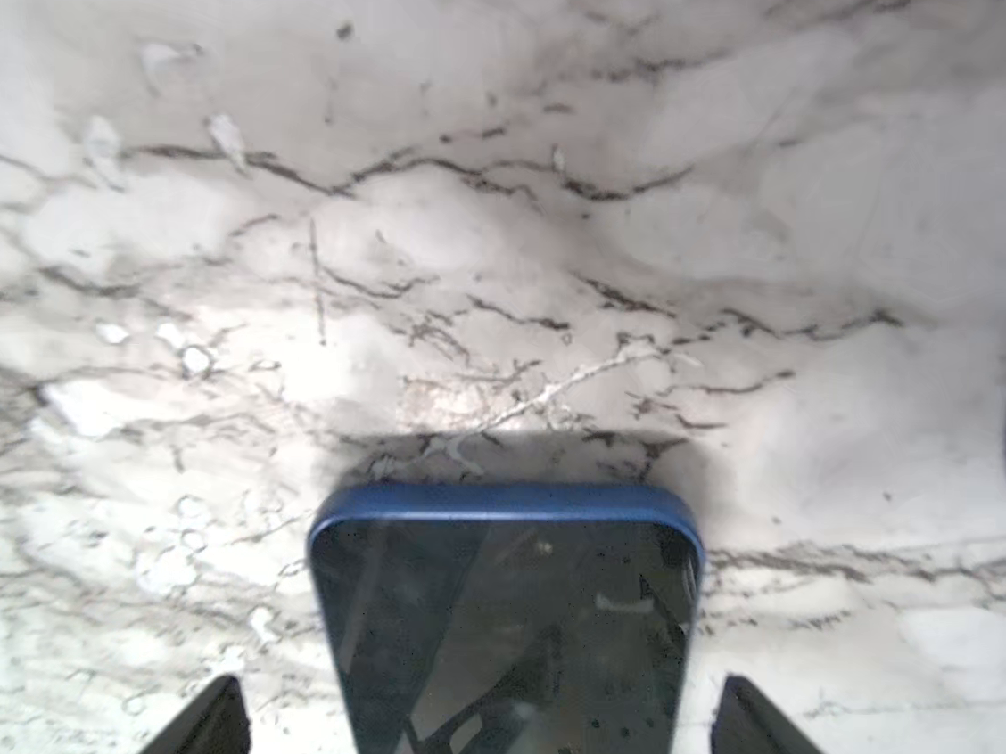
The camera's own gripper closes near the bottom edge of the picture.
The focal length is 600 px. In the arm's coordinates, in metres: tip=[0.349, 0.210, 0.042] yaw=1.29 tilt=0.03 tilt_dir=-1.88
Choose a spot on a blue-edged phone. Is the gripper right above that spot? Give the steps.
Blue-edged phone: at (508, 601)
Where the gripper would land: (495, 601)
Offset right in the image: about 0.002 m
Offset up in the image: about 0.000 m
Image right, in the arm's axes = (cos(yaw), sin(yaw)) = (cos(1.29), sin(1.29)) = (0.277, 0.961)
Image up, in the arm's axes = (-sin(yaw), cos(yaw)) = (-0.961, 0.277)
Move = offset right * image right + offset up * image up = 0.002 * (0.277, 0.961) + 0.000 * (-0.961, 0.277) = (0.001, 0.002) m
Target = tip + move = (0.349, 0.210) + (0.001, 0.002) = (0.350, 0.212) m
Length of the move = sqrt(0.001^2 + 0.002^2) = 0.002 m
Lined up (within 0.02 m)? 0.002 < 0.02, so yes
